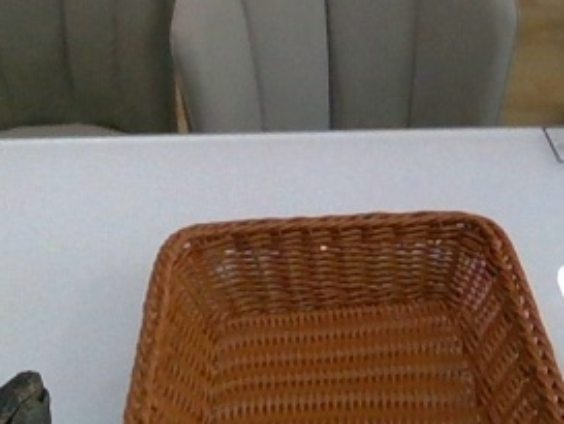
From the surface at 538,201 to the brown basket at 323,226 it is 256 millimeters.
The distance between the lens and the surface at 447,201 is 744 millimeters.
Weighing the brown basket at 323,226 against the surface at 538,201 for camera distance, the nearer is the brown basket at 323,226.
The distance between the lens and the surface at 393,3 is 1100 millimeters.
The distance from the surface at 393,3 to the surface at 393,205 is 457 millimeters.
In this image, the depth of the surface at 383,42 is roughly 1122 millimeters.
